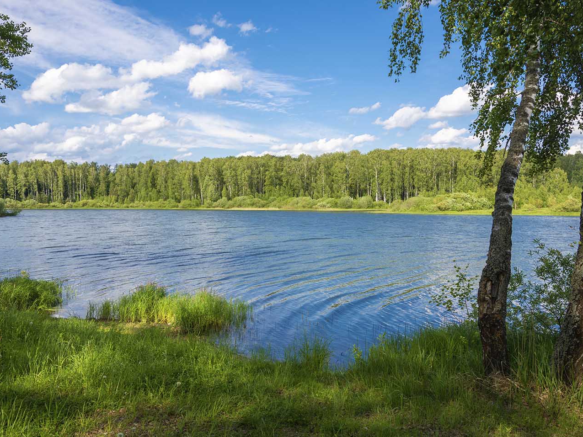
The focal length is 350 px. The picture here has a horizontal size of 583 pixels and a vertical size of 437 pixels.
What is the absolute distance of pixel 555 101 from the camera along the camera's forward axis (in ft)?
24.6

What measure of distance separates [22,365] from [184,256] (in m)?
20.3

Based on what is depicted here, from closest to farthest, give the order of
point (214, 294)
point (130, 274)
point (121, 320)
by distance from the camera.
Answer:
point (121, 320), point (214, 294), point (130, 274)

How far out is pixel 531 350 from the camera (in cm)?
577

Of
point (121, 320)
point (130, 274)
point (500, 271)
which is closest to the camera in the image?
point (500, 271)

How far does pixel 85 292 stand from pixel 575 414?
15.5 meters

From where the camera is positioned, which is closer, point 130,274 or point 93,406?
point 93,406

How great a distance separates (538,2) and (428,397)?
512cm

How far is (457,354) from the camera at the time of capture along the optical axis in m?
6.34

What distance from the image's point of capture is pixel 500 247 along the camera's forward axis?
16.7 ft

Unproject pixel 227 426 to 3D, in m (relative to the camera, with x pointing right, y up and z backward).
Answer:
(-0.75, -2.42, -4.04)

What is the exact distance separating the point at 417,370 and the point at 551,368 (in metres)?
1.78

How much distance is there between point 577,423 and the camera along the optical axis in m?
4.13

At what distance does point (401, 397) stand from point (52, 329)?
647cm

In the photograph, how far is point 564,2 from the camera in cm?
531

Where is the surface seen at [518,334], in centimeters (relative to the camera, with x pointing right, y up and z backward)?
(409, -211, -660)

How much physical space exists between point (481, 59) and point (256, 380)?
27.2 ft

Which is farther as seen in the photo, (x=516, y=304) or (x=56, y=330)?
(x=516, y=304)

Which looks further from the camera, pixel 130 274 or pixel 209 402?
pixel 130 274

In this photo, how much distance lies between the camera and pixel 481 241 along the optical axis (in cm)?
3439

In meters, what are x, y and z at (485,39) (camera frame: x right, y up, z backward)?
(3.68, 3.41, -6.89)

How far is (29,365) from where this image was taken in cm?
479

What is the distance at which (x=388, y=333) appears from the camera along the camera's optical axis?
405 inches
